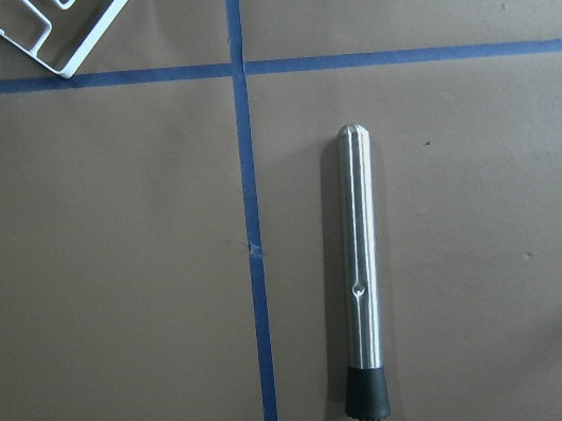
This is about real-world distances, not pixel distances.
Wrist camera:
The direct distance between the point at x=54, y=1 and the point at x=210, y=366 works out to 11.2 in.
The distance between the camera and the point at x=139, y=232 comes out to 14.1 in.
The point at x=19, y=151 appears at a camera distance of 13.9 in.
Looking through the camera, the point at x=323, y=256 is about 14.3 in away.
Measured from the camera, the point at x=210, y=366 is 14.2 in away.
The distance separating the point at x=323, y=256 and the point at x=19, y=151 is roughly 9.1 in.
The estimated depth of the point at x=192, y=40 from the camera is 14.1 in.
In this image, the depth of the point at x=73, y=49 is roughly 13.8 in.
